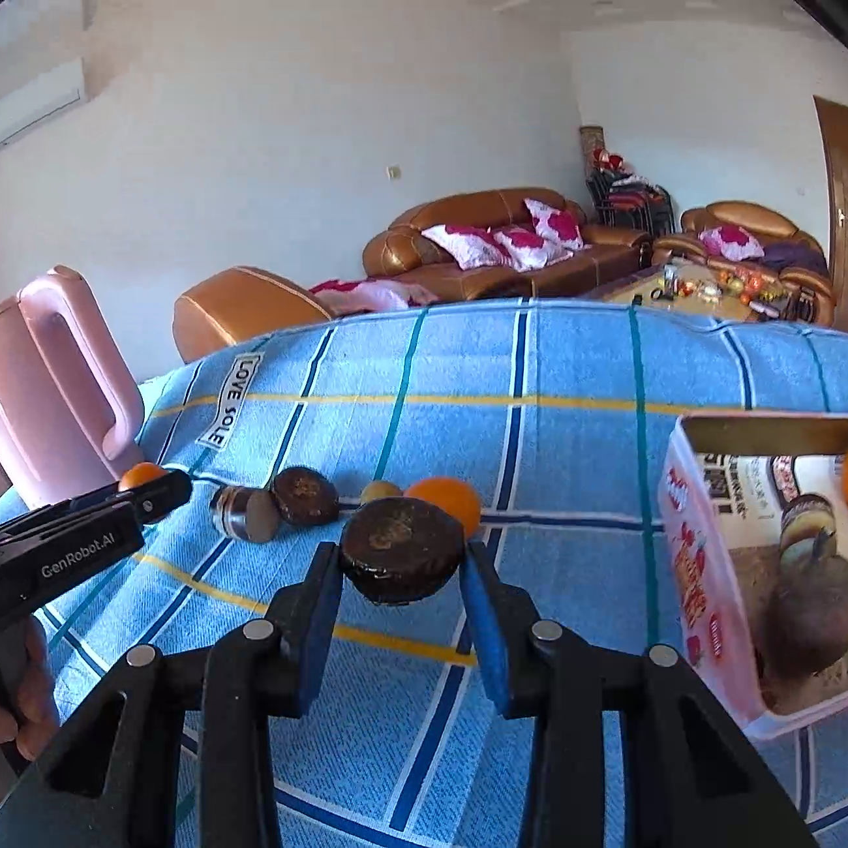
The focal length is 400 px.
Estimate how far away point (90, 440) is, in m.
0.270
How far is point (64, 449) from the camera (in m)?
0.250
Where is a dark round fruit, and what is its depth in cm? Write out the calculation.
Position in the image: (401, 548)
Edges: (341, 550), (464, 550)
Apparent span = 464 - 341 = 123 px
Physical span ≈ 3.5 cm
Depth = focal length × physical span / apparent span = 400 × 3.5 / 123 = 11.4 cm
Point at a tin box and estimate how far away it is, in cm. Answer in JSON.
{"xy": [700, 588], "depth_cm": 11.2}
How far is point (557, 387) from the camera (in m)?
0.232
